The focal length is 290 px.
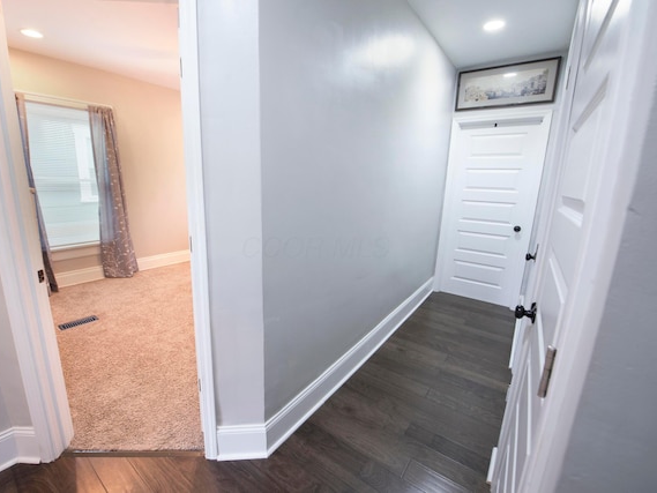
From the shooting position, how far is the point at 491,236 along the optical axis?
3.44 metres

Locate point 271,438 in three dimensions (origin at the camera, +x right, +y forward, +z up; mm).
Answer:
(-297, 1469, -989)

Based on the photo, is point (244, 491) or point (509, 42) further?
point (509, 42)

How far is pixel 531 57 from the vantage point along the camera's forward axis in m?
2.91

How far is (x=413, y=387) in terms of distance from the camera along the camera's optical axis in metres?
2.01

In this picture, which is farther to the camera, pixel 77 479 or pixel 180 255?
pixel 180 255

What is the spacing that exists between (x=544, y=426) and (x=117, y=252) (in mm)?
4508

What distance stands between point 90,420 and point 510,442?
2080mm

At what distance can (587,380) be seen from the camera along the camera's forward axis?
389mm

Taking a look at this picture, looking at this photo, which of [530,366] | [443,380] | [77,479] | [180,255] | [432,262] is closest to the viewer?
[530,366]

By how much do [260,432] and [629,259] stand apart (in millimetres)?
1557

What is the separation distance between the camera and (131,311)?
2902mm

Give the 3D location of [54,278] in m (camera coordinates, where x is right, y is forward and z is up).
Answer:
(-3.22, 3.21, -0.38)

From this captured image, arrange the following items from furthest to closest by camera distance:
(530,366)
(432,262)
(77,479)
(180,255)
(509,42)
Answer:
(180,255)
(432,262)
(509,42)
(77,479)
(530,366)

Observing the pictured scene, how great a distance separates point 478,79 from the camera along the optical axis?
319cm

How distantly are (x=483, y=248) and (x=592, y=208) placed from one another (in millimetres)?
3415

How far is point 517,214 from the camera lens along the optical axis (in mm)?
3251

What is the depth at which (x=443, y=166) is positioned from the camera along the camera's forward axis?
3.44m

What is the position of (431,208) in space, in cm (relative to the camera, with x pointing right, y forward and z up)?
(114, 328, 43)

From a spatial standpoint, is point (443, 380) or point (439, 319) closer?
point (443, 380)

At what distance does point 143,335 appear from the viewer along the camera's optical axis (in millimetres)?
2483

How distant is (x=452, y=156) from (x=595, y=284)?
3.46 metres

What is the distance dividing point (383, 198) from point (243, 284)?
134cm
